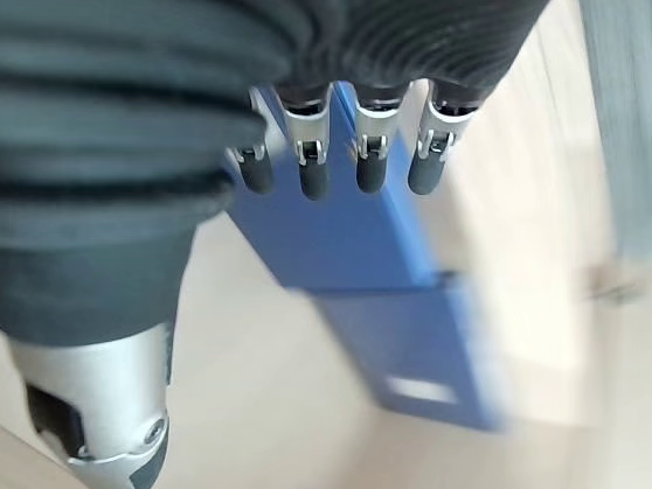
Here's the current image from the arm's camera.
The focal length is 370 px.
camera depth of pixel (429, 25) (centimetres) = 6.9
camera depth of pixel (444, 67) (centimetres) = 8.2
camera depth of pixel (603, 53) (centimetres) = 61.6
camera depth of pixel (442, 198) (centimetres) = 41.6
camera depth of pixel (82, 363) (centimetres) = 5.7
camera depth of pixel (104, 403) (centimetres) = 6.3
